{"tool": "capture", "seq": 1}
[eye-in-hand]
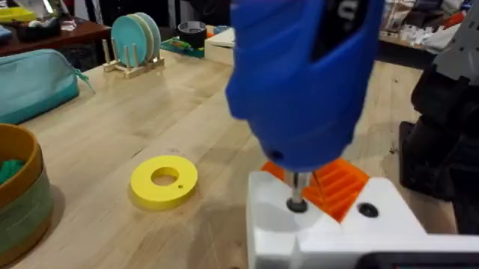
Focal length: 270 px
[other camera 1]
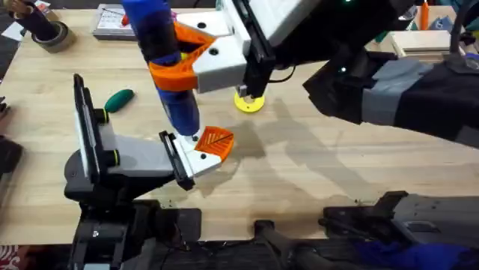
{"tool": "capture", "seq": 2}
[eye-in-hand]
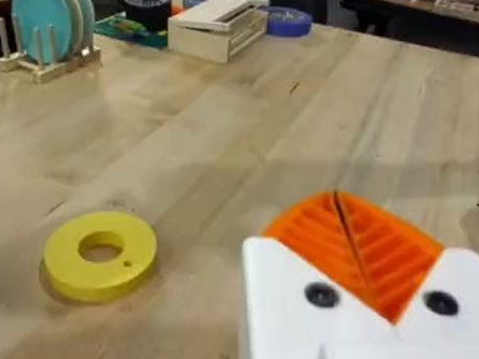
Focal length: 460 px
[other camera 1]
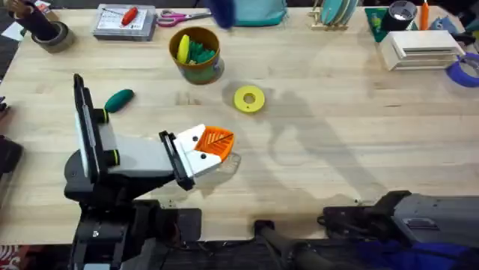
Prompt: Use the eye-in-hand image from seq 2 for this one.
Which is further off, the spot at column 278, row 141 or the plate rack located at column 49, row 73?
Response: the plate rack located at column 49, row 73

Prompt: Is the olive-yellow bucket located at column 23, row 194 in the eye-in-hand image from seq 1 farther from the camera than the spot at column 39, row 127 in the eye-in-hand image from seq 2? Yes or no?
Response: no

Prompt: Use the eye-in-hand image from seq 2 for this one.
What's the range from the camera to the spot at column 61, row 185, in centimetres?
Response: 45.2 centimeters

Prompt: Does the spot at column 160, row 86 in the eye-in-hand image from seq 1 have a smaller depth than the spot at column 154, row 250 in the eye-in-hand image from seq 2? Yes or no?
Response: no

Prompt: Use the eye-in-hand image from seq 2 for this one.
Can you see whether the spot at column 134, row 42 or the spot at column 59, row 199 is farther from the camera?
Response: the spot at column 134, row 42

